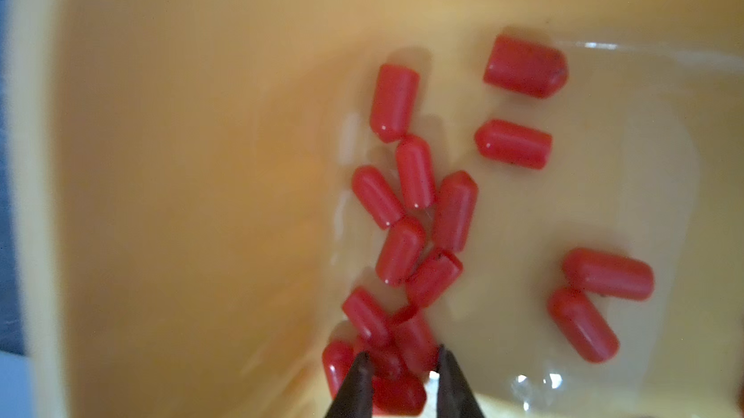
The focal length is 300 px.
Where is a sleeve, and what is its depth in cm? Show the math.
Pixel: (398, 395)
Edges: (399, 376), (399, 416)
Span in pixels = 416 - 376 = 40 px
True span ≈ 1.2 cm
Distance from the camera = focal length * true span / span in pixels = 300 * 1.2 / 40 = 9.0 cm
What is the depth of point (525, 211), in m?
0.083
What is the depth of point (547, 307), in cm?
8.6
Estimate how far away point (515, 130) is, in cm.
7.5
